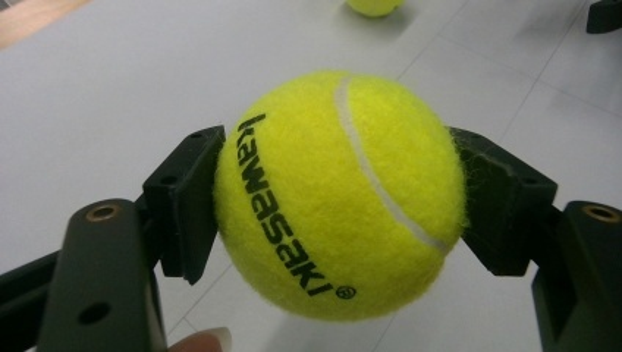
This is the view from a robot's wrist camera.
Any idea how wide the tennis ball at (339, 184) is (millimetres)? 67 millimetres.
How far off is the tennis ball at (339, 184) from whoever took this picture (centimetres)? 7.2 centimetres.
